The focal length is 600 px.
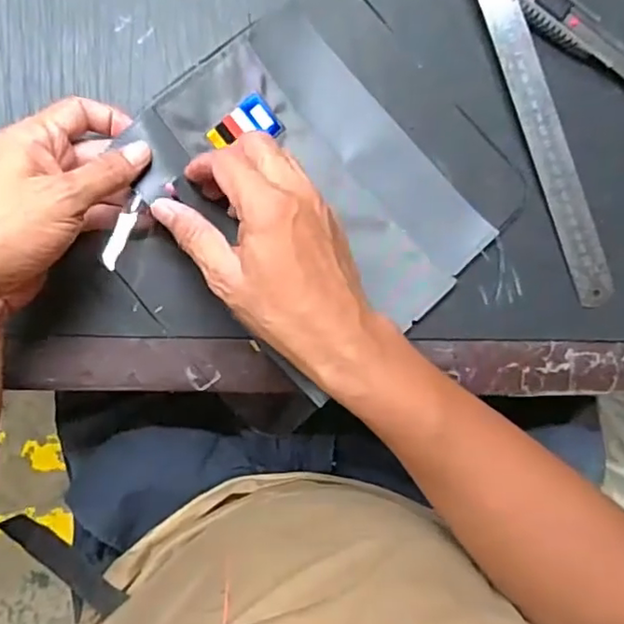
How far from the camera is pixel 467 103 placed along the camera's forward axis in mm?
424

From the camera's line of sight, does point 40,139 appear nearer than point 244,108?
Yes

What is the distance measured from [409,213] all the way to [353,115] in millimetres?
79

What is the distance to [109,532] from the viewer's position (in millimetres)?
425

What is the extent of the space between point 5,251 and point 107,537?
0.229m

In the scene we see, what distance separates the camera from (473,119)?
1.396 ft

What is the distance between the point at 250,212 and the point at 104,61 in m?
0.176

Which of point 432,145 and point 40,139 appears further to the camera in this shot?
point 432,145

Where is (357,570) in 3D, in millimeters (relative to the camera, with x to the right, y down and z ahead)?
(25, 140, 330)

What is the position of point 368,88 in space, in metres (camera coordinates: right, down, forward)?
(0.040, -0.158, 0.418)

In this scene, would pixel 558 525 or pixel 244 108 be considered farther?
pixel 244 108

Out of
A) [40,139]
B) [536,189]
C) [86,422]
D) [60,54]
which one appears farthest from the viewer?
[86,422]

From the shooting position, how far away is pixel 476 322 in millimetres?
430

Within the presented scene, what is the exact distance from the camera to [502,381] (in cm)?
43.4

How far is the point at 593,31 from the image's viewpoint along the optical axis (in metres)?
0.436

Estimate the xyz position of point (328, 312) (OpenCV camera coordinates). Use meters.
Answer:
(0.009, 0.000, 0.321)

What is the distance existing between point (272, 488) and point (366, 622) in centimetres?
14.8

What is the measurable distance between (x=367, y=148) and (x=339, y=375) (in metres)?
0.176

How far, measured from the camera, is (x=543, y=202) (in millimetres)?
433

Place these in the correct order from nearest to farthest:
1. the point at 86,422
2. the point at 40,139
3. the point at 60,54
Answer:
1. the point at 40,139
2. the point at 60,54
3. the point at 86,422

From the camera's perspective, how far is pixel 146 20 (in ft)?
1.302

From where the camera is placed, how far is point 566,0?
1.415 feet

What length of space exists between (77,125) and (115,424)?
242 mm
